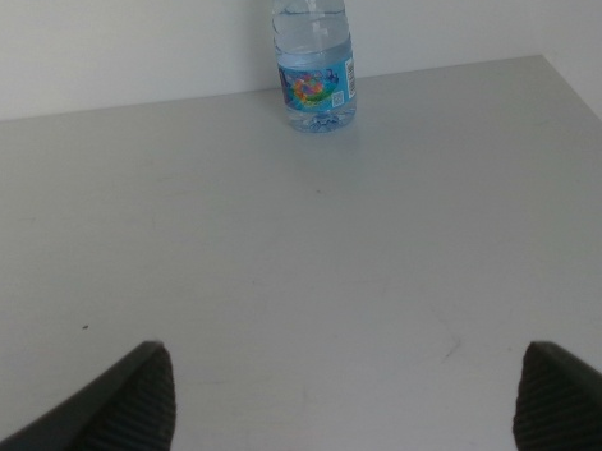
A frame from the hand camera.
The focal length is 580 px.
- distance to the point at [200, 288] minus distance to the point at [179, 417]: 8 centimetres
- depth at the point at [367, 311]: 33 centimetres
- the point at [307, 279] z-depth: 36 centimetres
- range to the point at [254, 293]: 35 centimetres
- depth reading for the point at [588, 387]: 9 centimetres
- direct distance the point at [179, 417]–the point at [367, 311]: 12 centimetres
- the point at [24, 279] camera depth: 40 centimetres
